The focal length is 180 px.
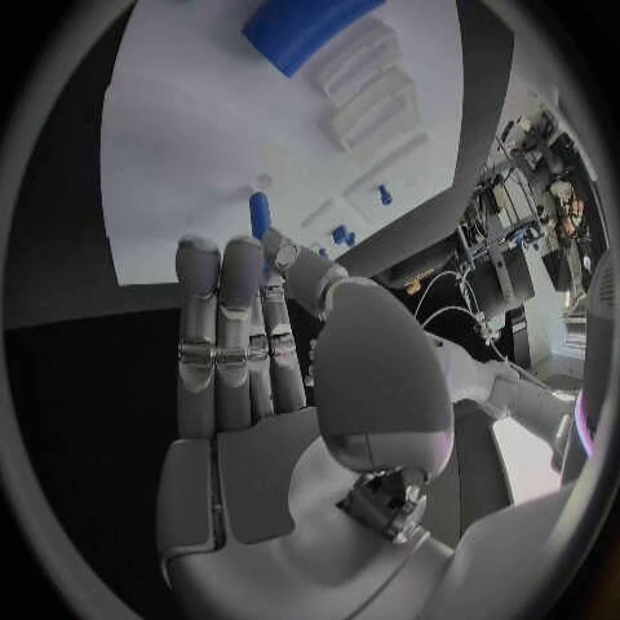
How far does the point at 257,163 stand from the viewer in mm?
120

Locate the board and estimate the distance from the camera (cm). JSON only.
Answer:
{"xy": [194, 142], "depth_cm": 8.2}

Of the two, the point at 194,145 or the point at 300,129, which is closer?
the point at 194,145

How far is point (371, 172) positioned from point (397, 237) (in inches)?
10.97

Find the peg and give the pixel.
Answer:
[260, 213]

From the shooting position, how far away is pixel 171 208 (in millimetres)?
115

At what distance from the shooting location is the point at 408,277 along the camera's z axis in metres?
1.330

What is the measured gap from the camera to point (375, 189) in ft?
0.615

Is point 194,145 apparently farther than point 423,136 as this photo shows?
No

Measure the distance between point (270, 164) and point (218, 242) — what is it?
10.2cm

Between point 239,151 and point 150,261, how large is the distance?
0.493ft

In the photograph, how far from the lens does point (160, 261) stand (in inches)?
6.53

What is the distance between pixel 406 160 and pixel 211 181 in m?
0.200

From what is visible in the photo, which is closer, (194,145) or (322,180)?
(194,145)

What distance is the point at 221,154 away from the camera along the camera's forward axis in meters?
0.100

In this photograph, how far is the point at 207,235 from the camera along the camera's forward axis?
0.559ft

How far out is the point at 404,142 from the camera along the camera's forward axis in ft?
0.422

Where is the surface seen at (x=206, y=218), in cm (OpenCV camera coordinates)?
(-9.8, -7.2, 14.9)

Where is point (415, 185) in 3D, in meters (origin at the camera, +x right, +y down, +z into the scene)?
(0.160, -0.143, 0.197)
